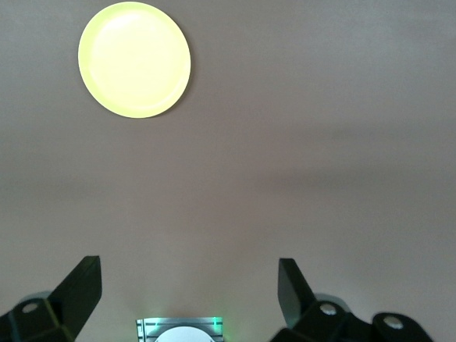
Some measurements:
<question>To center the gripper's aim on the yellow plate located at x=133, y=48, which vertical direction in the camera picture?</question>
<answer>Up.</answer>
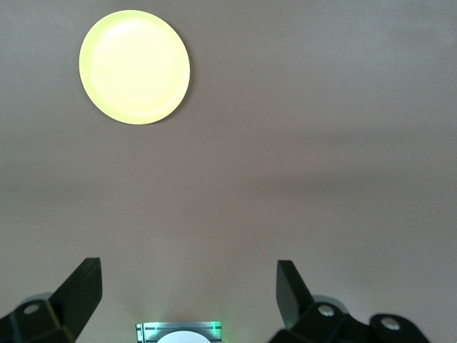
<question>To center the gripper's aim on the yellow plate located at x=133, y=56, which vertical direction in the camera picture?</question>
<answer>Up.</answer>
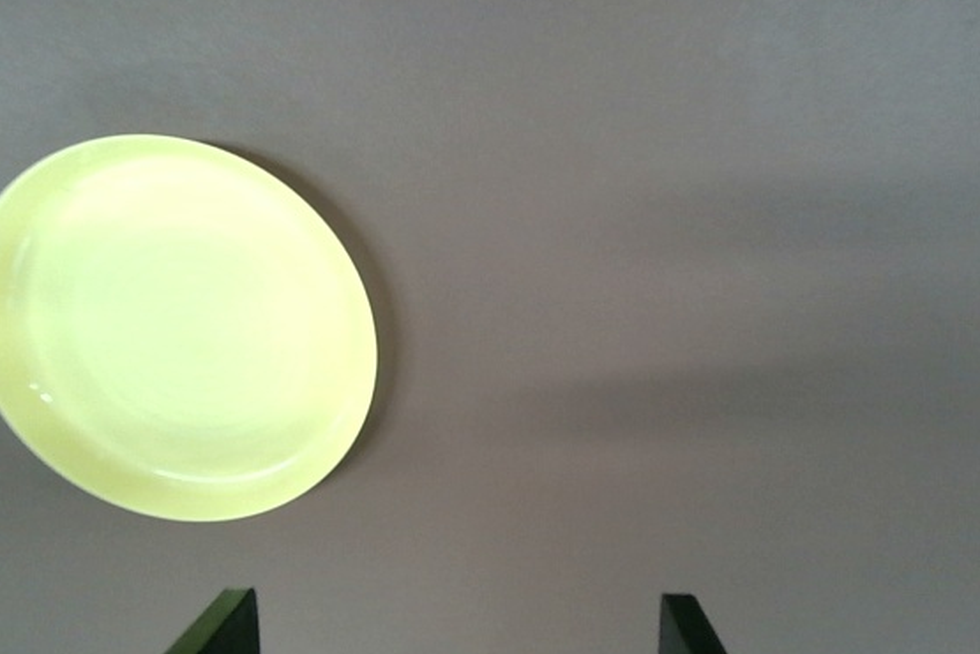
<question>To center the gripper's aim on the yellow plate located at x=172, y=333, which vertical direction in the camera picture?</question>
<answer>Up.</answer>
